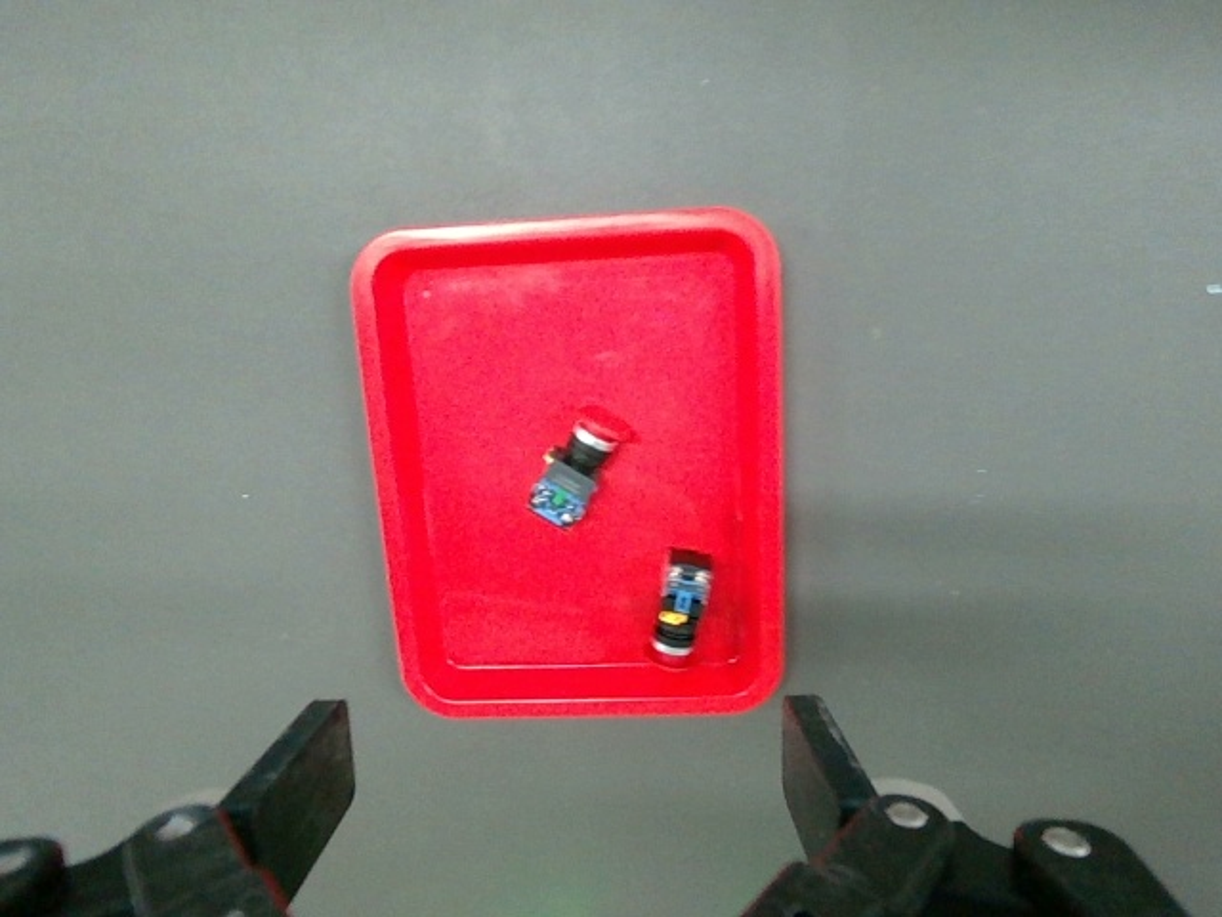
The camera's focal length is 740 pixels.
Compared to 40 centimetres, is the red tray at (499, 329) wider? no
